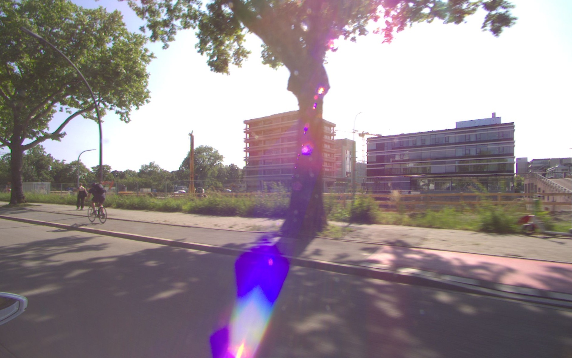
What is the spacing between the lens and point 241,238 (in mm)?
8378

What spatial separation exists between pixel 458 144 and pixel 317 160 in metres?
83.7

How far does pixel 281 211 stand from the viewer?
13431 mm

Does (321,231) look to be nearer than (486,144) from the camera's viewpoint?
Yes

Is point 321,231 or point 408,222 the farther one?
point 408,222

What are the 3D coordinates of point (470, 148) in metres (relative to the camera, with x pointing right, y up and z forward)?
(48.93, 9.17, 77.58)

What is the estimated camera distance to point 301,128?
896 cm

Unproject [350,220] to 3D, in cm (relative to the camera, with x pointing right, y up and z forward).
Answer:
(256, -139, 1164)

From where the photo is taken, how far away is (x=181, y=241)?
8298 mm

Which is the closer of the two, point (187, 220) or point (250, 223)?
point (250, 223)

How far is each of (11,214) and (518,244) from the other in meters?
23.4

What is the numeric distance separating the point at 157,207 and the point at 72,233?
780 centimetres

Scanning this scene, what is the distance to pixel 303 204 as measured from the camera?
8860 millimetres

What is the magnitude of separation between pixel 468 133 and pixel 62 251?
294ft

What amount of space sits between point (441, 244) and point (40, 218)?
1764cm

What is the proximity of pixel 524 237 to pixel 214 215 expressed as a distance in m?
12.6

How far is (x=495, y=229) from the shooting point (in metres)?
9.10

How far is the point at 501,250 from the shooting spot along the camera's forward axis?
6667 mm

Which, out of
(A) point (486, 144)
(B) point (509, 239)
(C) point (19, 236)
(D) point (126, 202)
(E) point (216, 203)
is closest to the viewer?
(B) point (509, 239)

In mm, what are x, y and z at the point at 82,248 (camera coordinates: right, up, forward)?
(-5423, -1624, 7774)

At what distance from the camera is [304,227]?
344 inches

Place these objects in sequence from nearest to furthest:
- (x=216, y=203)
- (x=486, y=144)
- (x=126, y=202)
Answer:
(x=216, y=203), (x=126, y=202), (x=486, y=144)

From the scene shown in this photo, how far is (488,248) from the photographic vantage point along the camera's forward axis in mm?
6788
